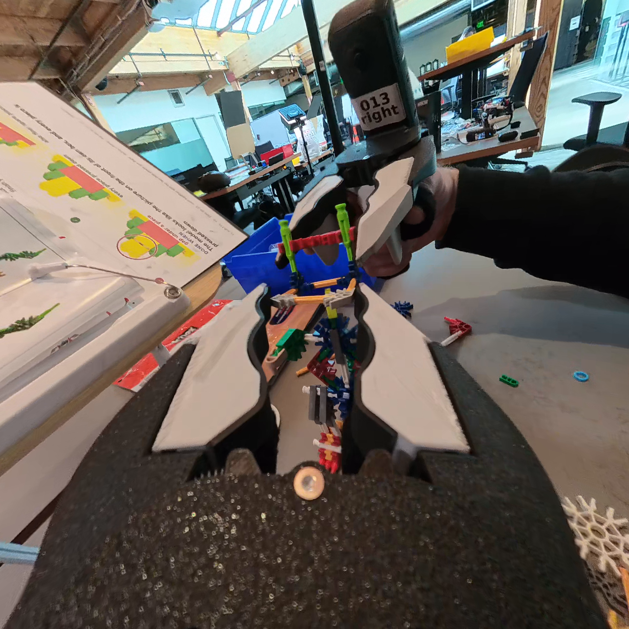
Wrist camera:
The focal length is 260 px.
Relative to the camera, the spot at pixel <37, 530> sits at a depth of 27.6 centimeters.
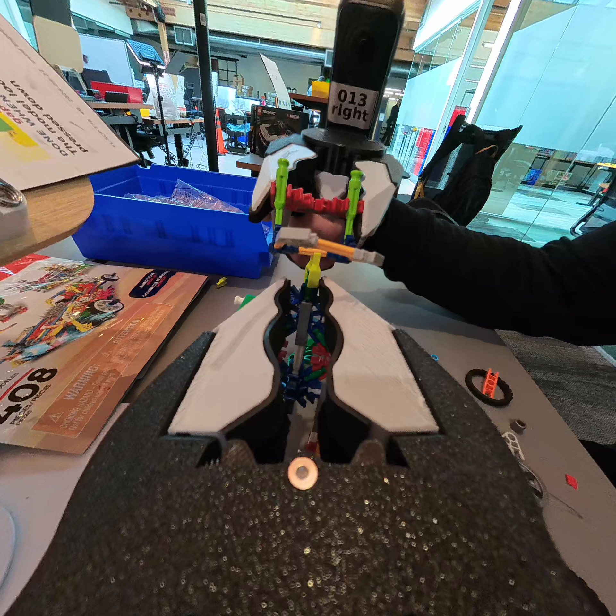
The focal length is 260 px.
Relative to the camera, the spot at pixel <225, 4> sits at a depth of 476.0 centimeters.
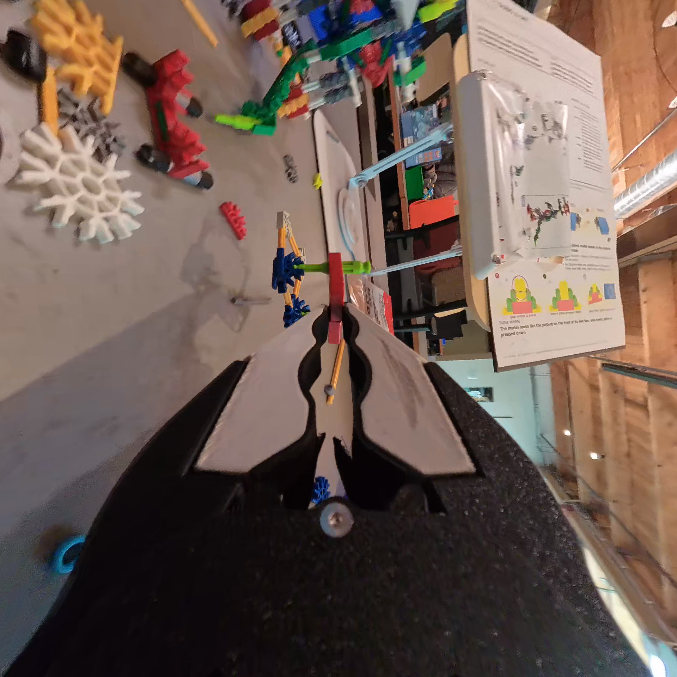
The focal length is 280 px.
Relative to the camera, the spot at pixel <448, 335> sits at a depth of 254.5 centimeters.
